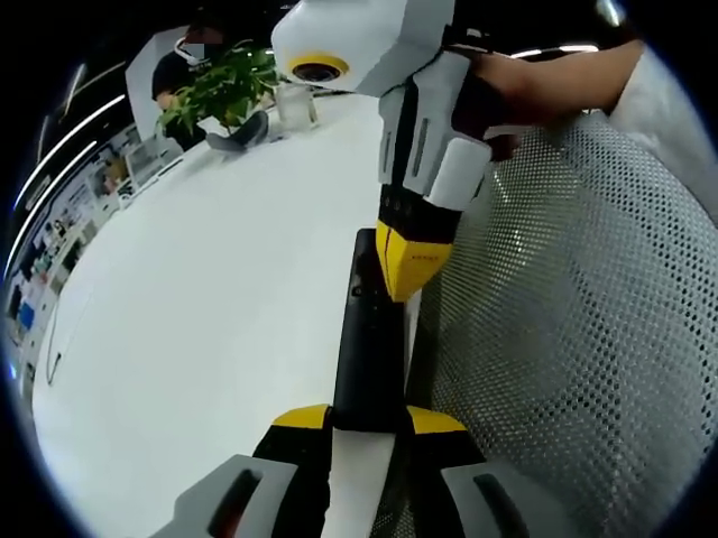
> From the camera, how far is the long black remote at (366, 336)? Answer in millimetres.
139 mm
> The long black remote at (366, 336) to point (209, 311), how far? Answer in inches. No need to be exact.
6 in
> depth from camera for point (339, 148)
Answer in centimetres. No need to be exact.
38 cm
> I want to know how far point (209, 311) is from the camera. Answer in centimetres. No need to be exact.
17 cm
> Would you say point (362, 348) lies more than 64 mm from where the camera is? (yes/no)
Yes
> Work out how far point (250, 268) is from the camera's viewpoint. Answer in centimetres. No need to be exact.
20 cm
